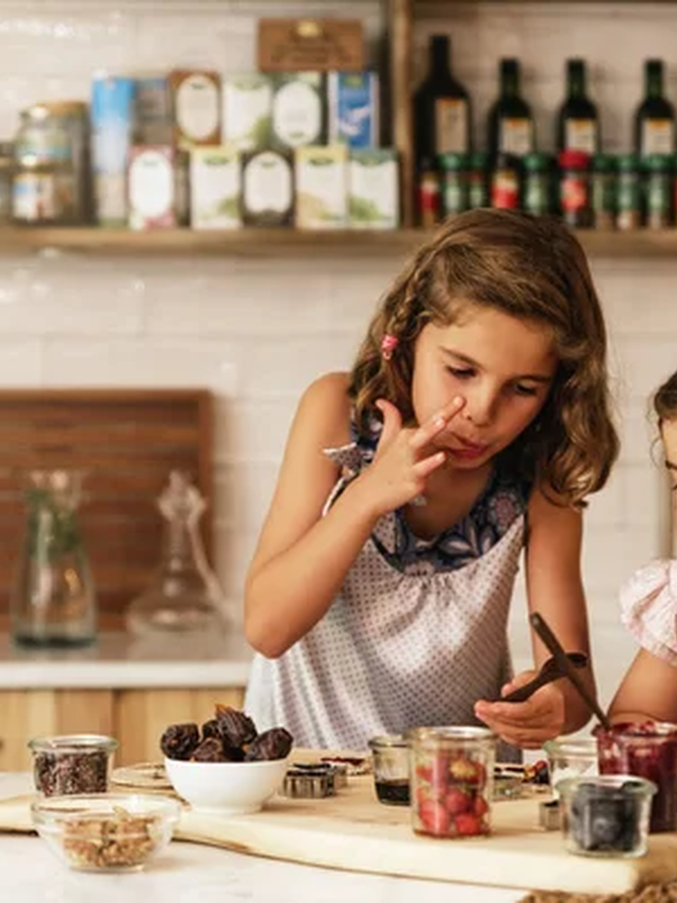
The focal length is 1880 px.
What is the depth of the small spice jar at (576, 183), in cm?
361.5
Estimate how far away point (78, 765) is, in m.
1.72
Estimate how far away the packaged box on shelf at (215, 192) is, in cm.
355.1
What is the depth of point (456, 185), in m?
3.60
